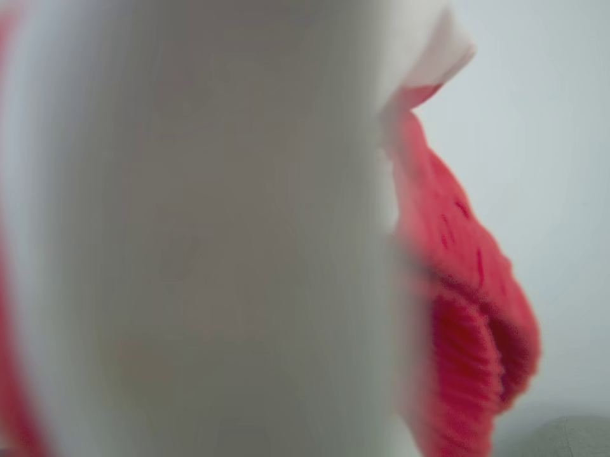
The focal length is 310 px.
what's the real distance the spot at x=547, y=410 to the spot at x=569, y=103 My estimate is 438 mm.
How far back from the lens is the spot at x=593, y=32? It's roughly 388 mm from the lens.
Say how far the spot at x=533, y=124 is from the spot at x=593, y=32. approx 117 mm
What's the as-the-crow-flies distance from the spot at x=510, y=101 to the spot at x=468, y=87? About 53 mm.
How much distance separates the camera from the spot at x=547, y=410? 501 mm or so.
What distance is the spot at x=510, y=101 from the camera at? Roughly 431 mm.
What's the distance from my viewpoint to the spot at x=533, y=124? About 428 mm.
How far into the scene is the spot at x=468, y=87, counting from the camera? 443 mm, roughly.
